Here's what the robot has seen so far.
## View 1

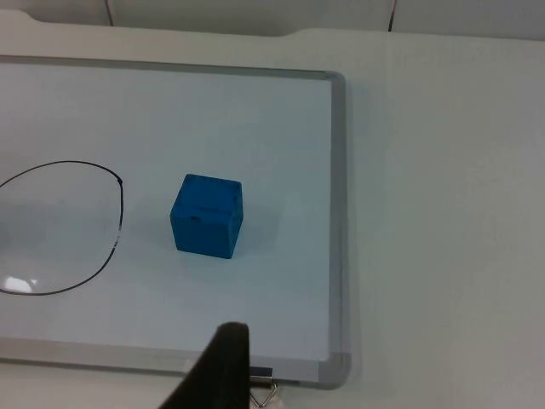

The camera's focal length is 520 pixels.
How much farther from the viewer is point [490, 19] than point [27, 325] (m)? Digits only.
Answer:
0.278
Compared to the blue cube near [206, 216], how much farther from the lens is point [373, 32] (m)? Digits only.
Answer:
0.283
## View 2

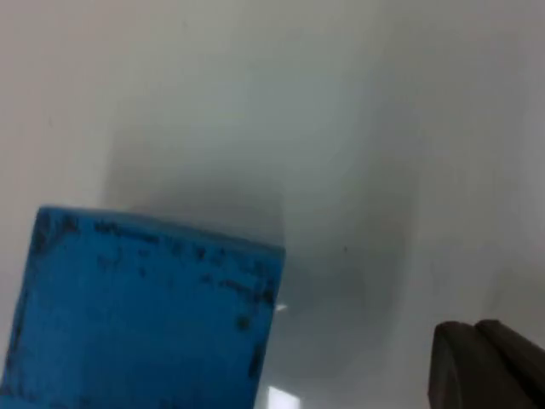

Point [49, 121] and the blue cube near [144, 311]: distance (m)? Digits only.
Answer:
0.087
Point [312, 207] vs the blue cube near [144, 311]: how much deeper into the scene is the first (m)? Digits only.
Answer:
0.052
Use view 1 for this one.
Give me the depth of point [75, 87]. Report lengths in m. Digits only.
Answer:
0.621
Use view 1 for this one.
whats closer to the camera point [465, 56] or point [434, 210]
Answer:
point [434, 210]
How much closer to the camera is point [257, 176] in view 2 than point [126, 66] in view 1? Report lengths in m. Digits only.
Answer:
0.487
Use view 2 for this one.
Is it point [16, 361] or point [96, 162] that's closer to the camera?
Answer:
point [16, 361]
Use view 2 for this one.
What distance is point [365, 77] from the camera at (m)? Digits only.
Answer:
0.160
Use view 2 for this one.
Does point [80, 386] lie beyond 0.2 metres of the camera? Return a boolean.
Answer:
False
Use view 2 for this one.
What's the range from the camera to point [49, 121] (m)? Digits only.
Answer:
0.164
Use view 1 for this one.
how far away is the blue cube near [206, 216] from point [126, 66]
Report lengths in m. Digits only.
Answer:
0.318
